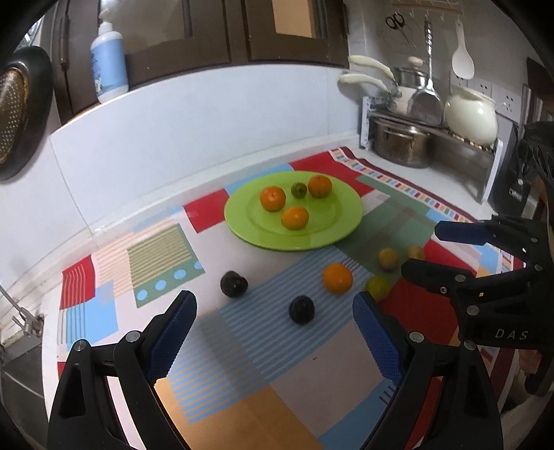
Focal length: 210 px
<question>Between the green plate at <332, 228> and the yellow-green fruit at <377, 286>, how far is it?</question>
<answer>Around 10.9 centimeters.</answer>
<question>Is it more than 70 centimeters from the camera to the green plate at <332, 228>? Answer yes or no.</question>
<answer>No.</answer>
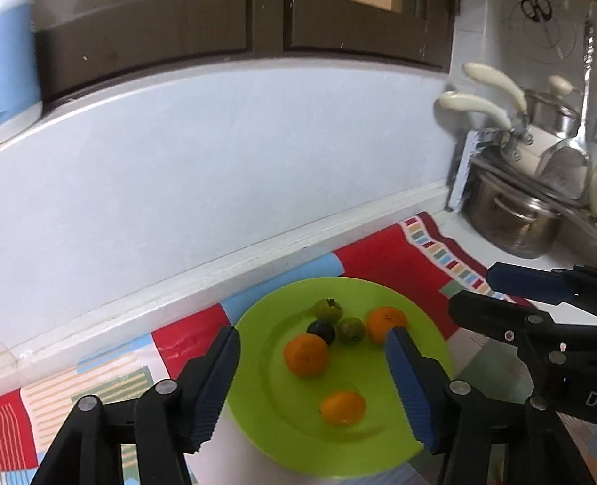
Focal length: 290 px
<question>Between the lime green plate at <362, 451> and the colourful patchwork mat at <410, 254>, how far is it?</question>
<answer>Around 28.0 centimeters.</answer>
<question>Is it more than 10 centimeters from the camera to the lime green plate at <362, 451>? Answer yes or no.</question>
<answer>Yes.</answer>
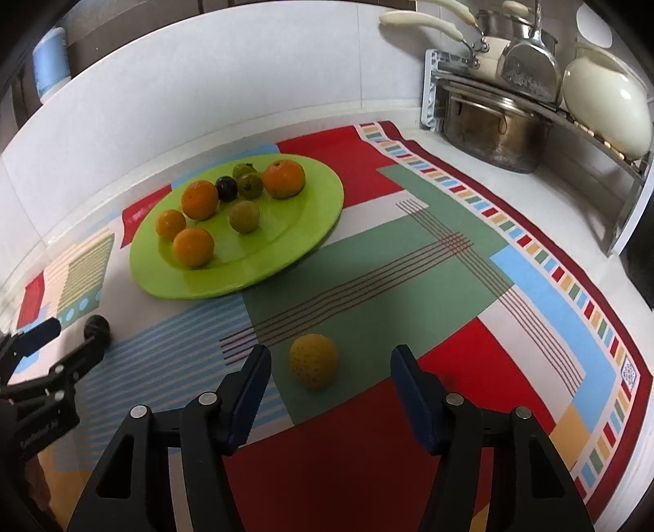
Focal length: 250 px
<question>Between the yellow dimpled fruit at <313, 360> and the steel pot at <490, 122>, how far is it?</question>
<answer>Around 38.1 centimeters.</answer>
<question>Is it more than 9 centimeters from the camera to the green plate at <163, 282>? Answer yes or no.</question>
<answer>Yes.</answer>
